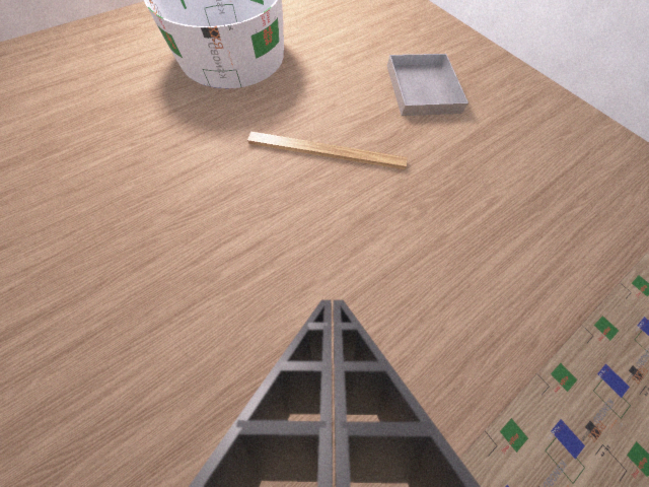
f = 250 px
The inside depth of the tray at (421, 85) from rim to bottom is 0.7 in.
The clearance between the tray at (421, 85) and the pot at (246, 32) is 7.6 in.
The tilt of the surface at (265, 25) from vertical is 2 deg.
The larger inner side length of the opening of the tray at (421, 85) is 5.0 in.
